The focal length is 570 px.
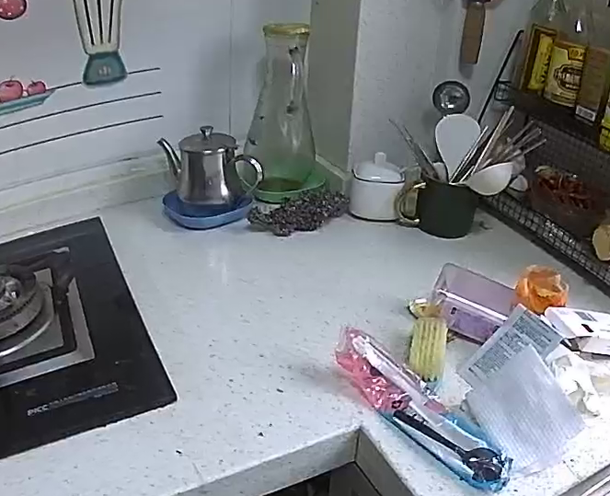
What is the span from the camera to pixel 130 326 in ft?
1.90

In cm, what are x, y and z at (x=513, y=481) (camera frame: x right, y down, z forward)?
(17.2, 18.6, 41.1)

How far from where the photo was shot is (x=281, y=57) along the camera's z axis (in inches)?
30.82

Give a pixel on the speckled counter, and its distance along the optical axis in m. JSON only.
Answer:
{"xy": [240, 342], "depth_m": 0.564}

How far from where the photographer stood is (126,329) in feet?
1.89

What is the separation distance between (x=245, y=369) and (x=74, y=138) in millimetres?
492

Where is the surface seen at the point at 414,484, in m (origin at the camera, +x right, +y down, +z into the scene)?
(0.087, 0.185, 0.413)

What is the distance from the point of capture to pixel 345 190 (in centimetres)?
83.7

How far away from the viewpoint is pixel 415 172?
0.80 m

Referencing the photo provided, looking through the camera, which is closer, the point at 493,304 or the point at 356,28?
the point at 493,304

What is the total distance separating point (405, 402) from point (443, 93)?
520 mm

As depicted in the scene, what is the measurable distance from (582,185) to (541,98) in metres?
0.15

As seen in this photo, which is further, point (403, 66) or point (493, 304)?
point (403, 66)

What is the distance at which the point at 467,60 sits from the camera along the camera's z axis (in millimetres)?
816

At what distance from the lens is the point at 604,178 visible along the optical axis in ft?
2.54

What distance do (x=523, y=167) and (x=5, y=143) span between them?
2.642 ft

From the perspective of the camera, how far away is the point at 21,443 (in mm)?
432
